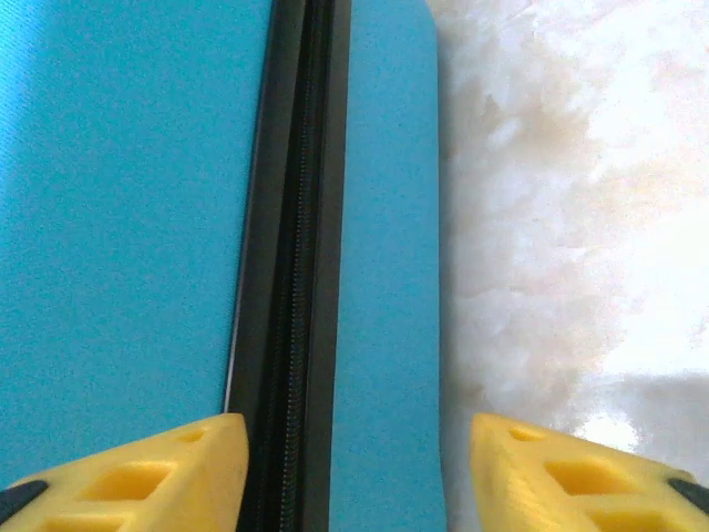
### What is the depth value of point (419, 500)?
A. 17.3 centimetres
B. 9.3 centimetres
C. 60.5 centimetres
D. 32.4 centimetres
A. 17.3 centimetres

### Need to know if point (551, 488) is further from the camera than point (585, 313).
A. No
B. Yes
A. No

### Determine whether point (511, 264) is positioned at a distance of less than 9 centimetres from the camera.
A. Yes
B. No
B. No

### Between point (566, 69) and point (689, 420), which is nearer the lens?
A. point (566, 69)
B. point (689, 420)
B. point (689, 420)

### Camera-to-point (497, 265) range?
A. 21.0 centimetres
B. 14.7 centimetres
C. 30.2 centimetres
A. 21.0 centimetres

